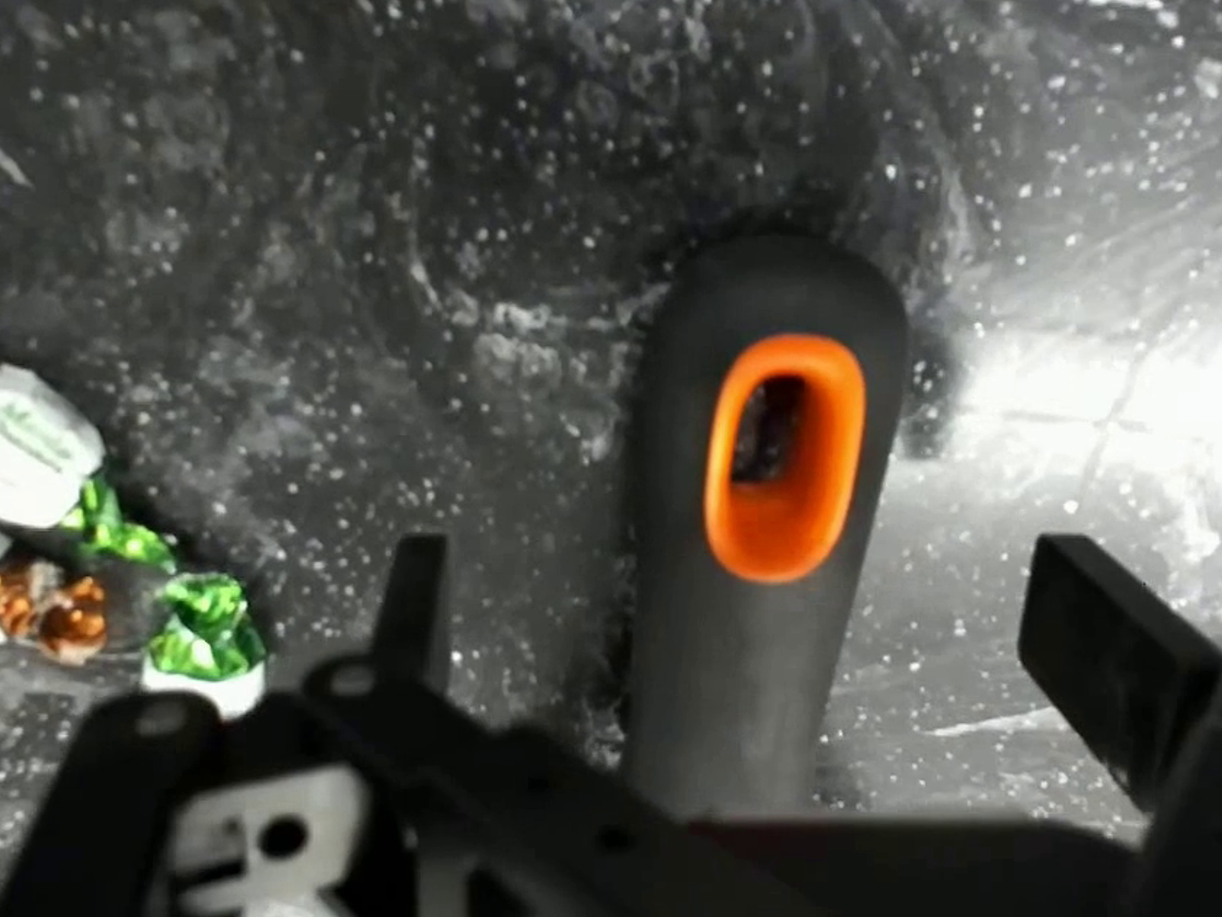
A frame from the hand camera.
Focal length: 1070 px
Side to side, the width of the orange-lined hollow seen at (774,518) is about 21 mm.
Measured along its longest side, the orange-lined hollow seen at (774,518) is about 36 mm.
